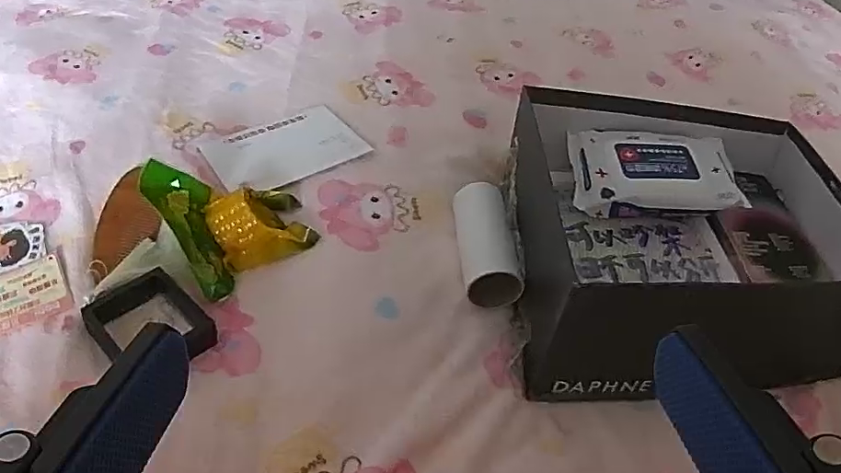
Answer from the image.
If the image were mistakenly rotated 180 degrees, which side of centre would the green wrapper land on, right or left?
right
If a spotlight crossed the photo starting at the right edge, would it light the green wrapper after or before lighting the centre?
after
